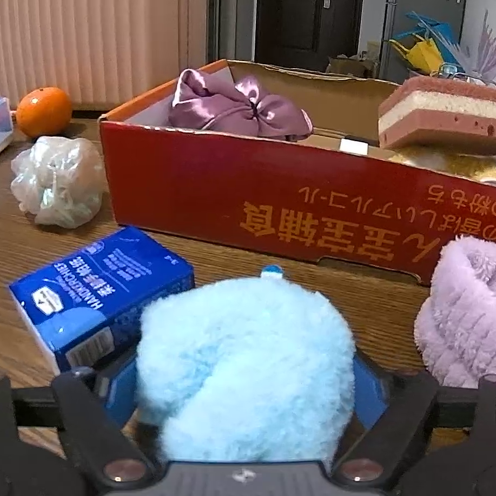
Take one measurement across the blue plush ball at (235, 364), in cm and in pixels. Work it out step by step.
Real span: about 6.6 cm
Opposite edges: (137, 365), (352, 364)
Span in pixels = sqrt((352 - 137)^2 + (365 - 364)^2) = 215 px
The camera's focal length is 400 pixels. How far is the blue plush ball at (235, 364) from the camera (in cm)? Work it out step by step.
Depth = focal length * real span / span in pixels = 400 * 6.6 / 215 = 12.3 cm
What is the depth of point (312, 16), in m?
3.881
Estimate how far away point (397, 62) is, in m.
2.442
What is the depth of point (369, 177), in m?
0.183
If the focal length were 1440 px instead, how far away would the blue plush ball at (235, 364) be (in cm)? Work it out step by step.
Depth = focal length * real span / span in pixels = 1440 * 6.6 / 215 = 44.2 cm
